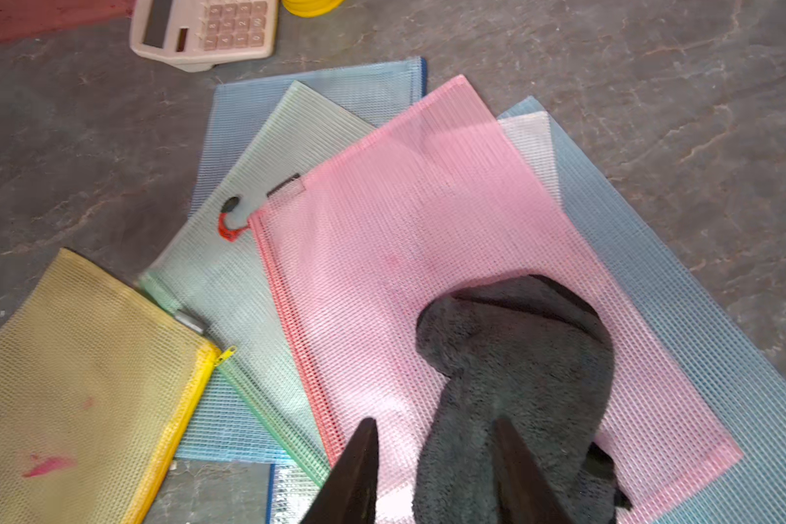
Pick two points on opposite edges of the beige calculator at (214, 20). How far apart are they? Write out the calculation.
Physical size ~ 15.6 cm
Endpoints: (131, 19), (276, 22)
Size in pixels = sqrt((276 - 131)**2 + (22 - 19)**2) = 145 px
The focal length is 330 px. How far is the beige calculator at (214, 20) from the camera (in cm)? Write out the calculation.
Distance = focal length * physical size / size in pixels = 330 * 15.6 / 145 = 35.5 cm
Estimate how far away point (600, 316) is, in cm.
24.4
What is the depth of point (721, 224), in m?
0.25
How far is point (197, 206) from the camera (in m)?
0.34
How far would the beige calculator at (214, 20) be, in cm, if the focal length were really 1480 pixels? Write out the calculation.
Distance = focal length * physical size / size in pixels = 1480 * 15.6 / 145 = 159.2 cm
